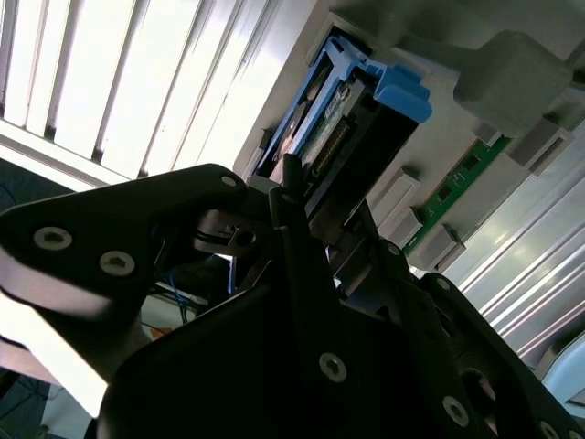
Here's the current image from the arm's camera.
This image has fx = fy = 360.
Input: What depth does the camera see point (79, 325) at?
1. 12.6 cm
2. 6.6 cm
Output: 2. 6.6 cm
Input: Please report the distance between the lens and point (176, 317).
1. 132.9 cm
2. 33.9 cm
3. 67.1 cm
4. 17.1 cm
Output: 1. 132.9 cm
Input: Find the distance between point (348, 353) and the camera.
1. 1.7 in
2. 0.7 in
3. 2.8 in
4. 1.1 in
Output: 3. 2.8 in
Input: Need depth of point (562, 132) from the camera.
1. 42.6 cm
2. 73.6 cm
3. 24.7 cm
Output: 3. 24.7 cm
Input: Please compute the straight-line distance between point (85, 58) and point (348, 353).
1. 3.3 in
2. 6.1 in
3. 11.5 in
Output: 3. 11.5 in
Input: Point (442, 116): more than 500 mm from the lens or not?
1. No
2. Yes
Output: 1. No
